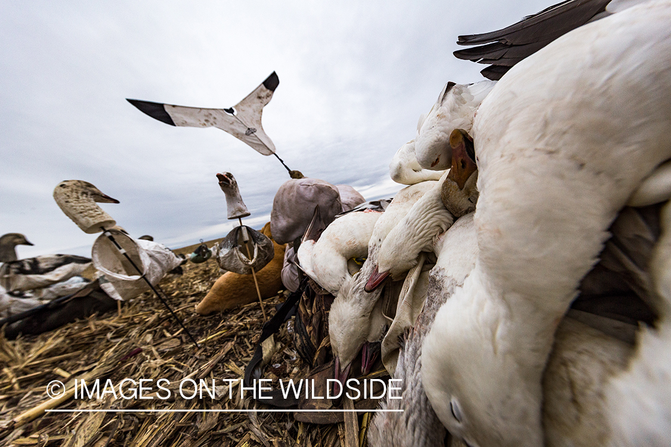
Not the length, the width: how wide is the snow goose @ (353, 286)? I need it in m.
0.175
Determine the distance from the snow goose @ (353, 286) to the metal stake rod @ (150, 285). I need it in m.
0.608
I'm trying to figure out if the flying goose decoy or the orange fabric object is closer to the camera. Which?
orange fabric object
